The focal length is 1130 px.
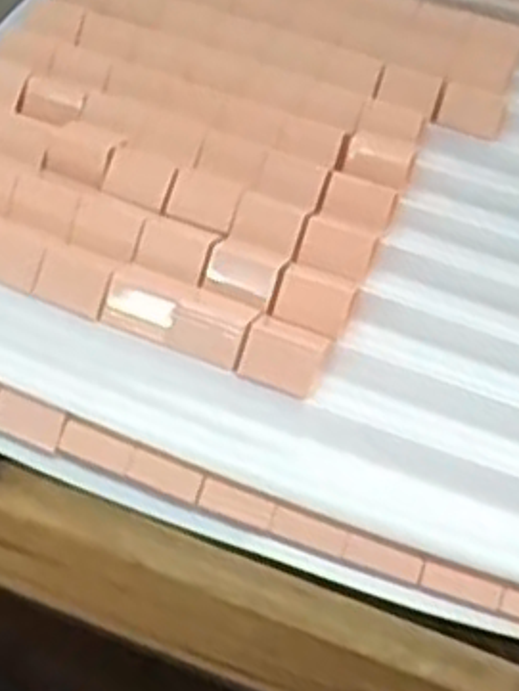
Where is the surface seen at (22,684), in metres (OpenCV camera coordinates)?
(-0.179, 0.255, 0.908)

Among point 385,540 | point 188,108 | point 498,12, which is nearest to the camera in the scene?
point 385,540

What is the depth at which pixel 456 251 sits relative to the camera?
20.05 inches

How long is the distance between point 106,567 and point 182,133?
0.639ft

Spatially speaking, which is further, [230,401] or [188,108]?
[188,108]

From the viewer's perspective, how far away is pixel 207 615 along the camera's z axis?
462 mm

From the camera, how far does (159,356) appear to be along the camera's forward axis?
0.471 m

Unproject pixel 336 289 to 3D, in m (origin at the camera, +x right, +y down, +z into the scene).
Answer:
(0.032, -0.023, 0.475)

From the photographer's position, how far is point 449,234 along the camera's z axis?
20.29 inches

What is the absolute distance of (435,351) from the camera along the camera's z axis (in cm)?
48.0

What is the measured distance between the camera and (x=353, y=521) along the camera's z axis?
442 millimetres

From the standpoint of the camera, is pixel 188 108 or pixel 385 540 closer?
pixel 385 540

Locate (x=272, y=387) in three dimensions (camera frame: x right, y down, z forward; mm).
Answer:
(6, 17, 463)

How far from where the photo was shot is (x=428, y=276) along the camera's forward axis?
1.641 feet

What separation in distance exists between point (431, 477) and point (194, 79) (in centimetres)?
24.3

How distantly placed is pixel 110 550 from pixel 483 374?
0.167 m

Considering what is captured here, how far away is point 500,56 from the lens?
0.571 metres

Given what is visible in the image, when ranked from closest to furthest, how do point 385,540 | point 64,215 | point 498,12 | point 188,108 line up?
point 385,540 → point 64,215 → point 188,108 → point 498,12

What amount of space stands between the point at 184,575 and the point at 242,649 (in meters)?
0.048

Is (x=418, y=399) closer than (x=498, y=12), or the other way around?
(x=418, y=399)

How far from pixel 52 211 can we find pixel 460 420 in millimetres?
194

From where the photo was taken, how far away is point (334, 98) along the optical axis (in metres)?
0.546

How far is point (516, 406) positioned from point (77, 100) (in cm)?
24.5
